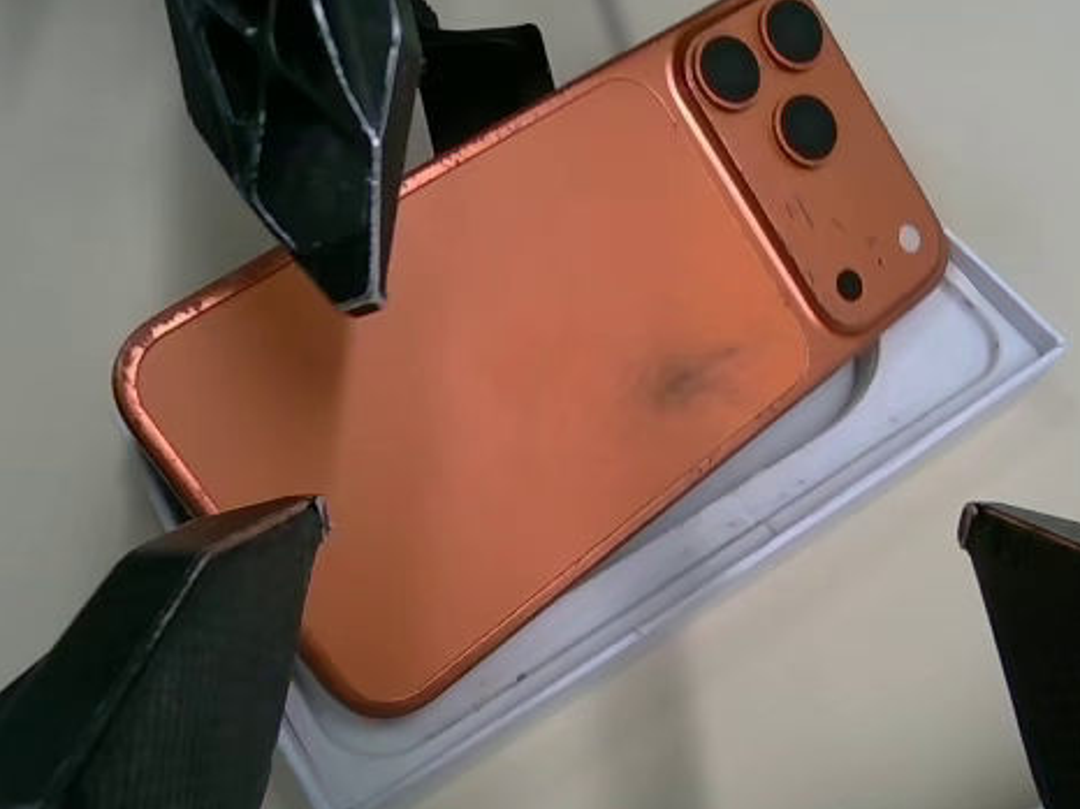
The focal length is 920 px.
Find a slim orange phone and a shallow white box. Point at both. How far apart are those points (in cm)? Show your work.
Slim orange phone: at (629, 274), depth ≈ 17.7 cm
Shallow white box: at (969, 344), depth ≈ 20.4 cm
Offset in the image plane ≈ 7.9 cm
Depth offset = 20.4 − 17.7 = 2.7 cm
Total distance = √(offset in the image plane² + depth offset²) = √(7.9² + 2.7²) = 8.3 cm
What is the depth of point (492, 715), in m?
0.163
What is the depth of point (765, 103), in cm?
19.3
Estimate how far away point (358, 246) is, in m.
0.108
